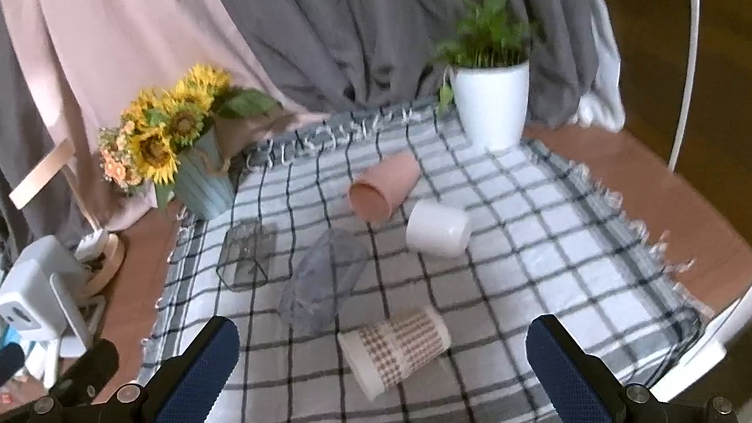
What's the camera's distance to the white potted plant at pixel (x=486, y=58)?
The z-distance from the camera to the white potted plant at pixel (x=486, y=58) is 51.5 cm.
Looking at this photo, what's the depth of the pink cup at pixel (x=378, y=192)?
Relative to the camera, the pink cup at pixel (x=378, y=192) sits at a depth of 52.1 cm.
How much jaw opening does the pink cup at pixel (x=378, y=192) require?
Width-wise, the pink cup at pixel (x=378, y=192) comes in at 6.7 cm.
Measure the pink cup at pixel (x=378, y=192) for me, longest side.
The estimated length of the pink cup at pixel (x=378, y=192) is 12.8 cm.
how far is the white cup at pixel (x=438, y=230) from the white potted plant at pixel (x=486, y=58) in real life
distance from the white potted plant at pixel (x=486, y=58) to the white cup at pixel (x=438, y=230) is roughly 31.5 cm
